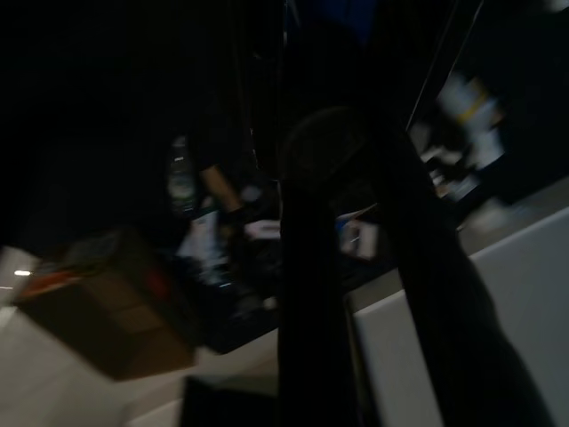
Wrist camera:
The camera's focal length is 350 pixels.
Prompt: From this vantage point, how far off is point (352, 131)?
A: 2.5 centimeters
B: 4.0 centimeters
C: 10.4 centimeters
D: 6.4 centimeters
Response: D

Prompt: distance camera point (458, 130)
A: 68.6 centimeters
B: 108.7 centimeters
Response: A

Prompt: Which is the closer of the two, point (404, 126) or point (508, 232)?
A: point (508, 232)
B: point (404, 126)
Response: B

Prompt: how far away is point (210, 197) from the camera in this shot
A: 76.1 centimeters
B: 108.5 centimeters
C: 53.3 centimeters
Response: A

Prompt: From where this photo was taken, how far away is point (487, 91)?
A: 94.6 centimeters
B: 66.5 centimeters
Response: B

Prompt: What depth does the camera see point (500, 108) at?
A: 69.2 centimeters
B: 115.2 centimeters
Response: A

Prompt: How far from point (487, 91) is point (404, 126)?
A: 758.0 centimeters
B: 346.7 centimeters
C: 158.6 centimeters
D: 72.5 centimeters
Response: D

